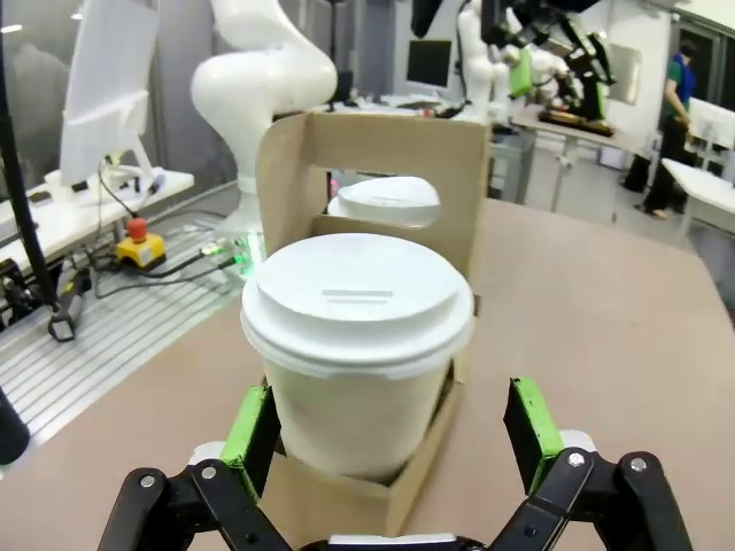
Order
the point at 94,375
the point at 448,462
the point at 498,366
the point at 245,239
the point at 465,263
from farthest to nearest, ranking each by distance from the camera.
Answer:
the point at 245,239
the point at 94,375
the point at 498,366
the point at 448,462
the point at 465,263

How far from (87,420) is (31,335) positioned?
0.467 metres

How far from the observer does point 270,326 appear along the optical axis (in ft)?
0.446

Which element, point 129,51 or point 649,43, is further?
point 649,43

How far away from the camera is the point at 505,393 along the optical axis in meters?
0.336

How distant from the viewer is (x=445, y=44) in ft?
8.112

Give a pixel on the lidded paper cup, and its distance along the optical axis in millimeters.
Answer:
[356, 344], 130 millimeters

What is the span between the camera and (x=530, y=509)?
78 mm

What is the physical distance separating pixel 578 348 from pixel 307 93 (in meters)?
0.554

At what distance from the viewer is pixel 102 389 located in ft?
1.628

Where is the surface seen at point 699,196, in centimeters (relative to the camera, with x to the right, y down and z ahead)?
(108.7, -28.9, 103.7)

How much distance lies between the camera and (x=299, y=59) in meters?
0.597

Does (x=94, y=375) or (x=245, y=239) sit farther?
(x=245, y=239)

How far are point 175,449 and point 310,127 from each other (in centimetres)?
24.4

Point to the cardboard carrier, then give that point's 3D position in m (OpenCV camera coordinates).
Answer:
(453, 172), at (0.037, -0.049, 0.175)

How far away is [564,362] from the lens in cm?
36.8

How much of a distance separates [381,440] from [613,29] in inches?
261.67

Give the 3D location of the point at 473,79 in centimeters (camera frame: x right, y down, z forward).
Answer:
(50.5, -97.4, 178.0)

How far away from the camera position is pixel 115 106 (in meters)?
0.759
